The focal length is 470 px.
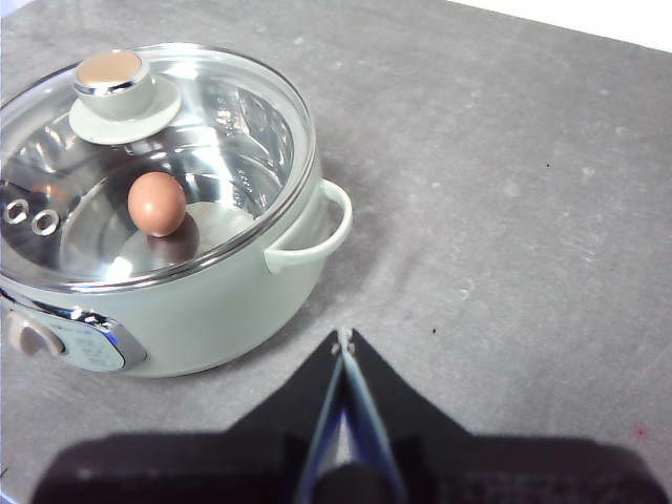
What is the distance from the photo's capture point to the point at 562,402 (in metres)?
0.350

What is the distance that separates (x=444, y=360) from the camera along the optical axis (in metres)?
0.372

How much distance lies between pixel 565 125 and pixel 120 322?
19.33 inches

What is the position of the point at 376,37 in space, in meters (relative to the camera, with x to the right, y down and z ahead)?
(0.044, -0.295, 0.656)

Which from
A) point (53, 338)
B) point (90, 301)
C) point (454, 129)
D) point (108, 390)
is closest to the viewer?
point (90, 301)

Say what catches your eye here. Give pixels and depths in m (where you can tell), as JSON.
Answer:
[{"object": "brown-orange egg", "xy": [155, 203], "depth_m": 0.359}, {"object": "glass lid", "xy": [148, 179]}]

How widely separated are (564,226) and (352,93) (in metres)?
0.291

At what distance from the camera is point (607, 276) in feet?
1.355

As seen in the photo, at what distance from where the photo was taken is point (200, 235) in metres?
0.420

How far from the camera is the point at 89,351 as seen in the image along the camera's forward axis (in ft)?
0.973

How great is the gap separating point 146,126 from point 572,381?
0.350 meters

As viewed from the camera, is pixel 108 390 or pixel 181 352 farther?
pixel 108 390

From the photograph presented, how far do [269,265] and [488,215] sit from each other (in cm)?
25.0

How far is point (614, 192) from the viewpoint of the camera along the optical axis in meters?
0.471

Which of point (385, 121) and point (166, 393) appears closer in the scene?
point (166, 393)

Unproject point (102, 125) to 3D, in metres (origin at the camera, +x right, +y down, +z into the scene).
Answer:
(-0.148, -0.077, 0.292)

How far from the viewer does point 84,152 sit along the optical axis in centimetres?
38.7

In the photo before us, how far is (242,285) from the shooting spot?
296mm
